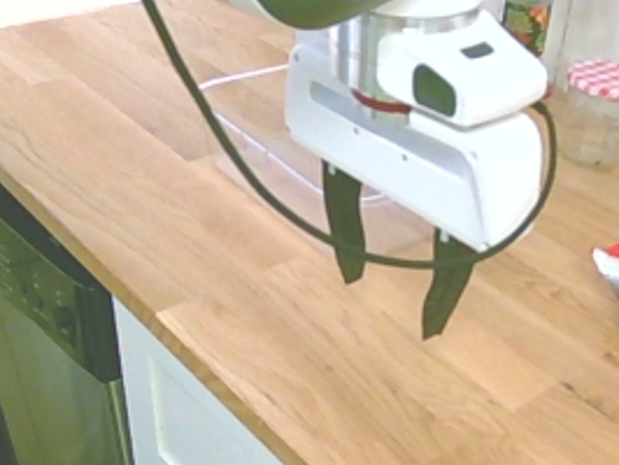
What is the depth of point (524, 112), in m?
0.52
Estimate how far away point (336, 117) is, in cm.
58.8
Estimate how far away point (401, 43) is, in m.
0.49
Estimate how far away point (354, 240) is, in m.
0.65
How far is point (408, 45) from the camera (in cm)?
49.1
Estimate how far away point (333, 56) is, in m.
0.53
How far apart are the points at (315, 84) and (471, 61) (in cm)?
14.0
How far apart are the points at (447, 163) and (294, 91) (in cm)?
14.2
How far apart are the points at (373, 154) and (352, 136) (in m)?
0.02
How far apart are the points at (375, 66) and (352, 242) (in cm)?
17.2
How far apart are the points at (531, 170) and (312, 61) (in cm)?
16.5
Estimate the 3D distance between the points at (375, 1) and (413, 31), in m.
0.06
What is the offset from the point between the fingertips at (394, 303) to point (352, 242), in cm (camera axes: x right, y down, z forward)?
-3.0, -4.3, 0.0
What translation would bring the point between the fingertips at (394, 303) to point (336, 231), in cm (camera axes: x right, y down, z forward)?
-4.1, -5.1, -0.2
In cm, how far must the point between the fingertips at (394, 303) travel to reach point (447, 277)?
7.9
